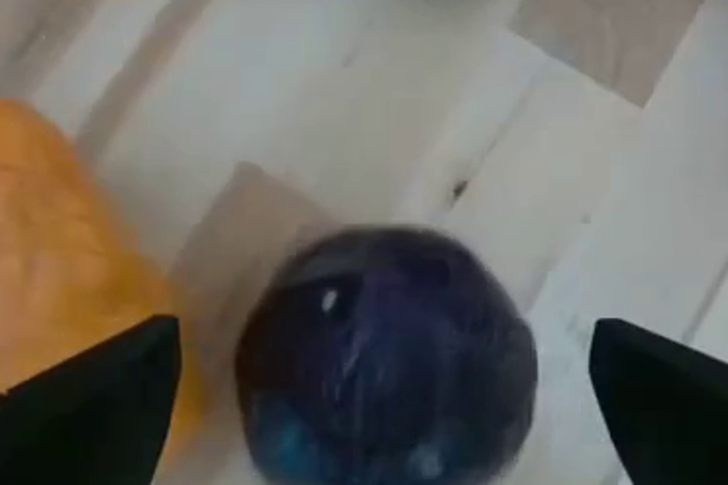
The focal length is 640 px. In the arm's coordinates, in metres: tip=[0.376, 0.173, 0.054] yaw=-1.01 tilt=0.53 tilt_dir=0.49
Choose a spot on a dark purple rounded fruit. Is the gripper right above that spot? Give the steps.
Dark purple rounded fruit: at (385, 372)
Where the gripper would land: (386, 343)
Offset right in the picture ≈ -0.001 m
Offset up in the picture ≈ -0.005 m
Picture right, in the arm's axes = (cos(yaw), sin(yaw)) = (cos(-1.01), sin(-1.01)) = (0.532, -0.847)
Picture up, in the arm's axes = (-sin(yaw), cos(yaw)) = (0.847, 0.532)
Move = offset right * picture right + offset up * picture up = -0.001 * (0.532, -0.847) + (-0.005) * (0.847, 0.532) = (-0.005, -0.002) m
New position = tip + move = (0.376, 0.173) + (-0.005, -0.002) = (0.371, 0.171) m
Distance to move = sqrt((-0.005)^2 + (-0.002)^2) = 0.005 m
Lined up (within 0.02 m)? 0.005 < 0.02, so yes
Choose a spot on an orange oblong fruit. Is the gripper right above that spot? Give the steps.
Orange oblong fruit: at (16, 279)
Where the gripper would land: (386, 343)
Offset right in the picture ≈ -0.070 m
Offset up in the picture ≈ 0.011 m
Picture right, in the arm's axes = (cos(yaw), sin(yaw)) = (cos(-1.01), sin(-1.01)) = (0.532, -0.847)
Picture up, in the arm's axes = (-sin(yaw), cos(yaw)) = (0.847, 0.532)
Move = offset right * picture right + offset up * picture up = -0.070 * (0.532, -0.847) + 0.011 * (0.847, 0.532) = (-0.028, 0.065) m
New position = tip + move = (0.376, 0.173) + (-0.028, 0.065) = (0.348, 0.238) m
Distance to move = sqrt((-0.028)^2 + 0.065^2) = 0.071 m
Lined up (within 0.02 m)? 0.071 >= 0.02, so no
